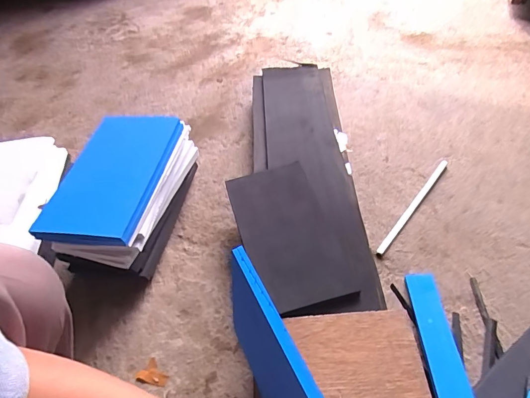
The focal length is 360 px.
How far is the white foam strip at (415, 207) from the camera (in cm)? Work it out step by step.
Endpoints: (447, 160), (377, 255)
Real size ≈ 23.4 cm
Size in the image = √((447 - 377)² + (255 - 160)²) = 118 px
Depth = focal length · real size / size in the image = 360 · 23.4 / 118 = 71.4 cm
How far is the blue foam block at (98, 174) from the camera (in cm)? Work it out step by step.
Endpoints: (155, 115), (73, 244)
Real size ≈ 26.0 cm
Size in the image = √((155 - 73)² + (244 - 115)²) = 153 px
Depth = focal length · real size / size in the image = 360 · 26.0 / 153 = 61.2 cm
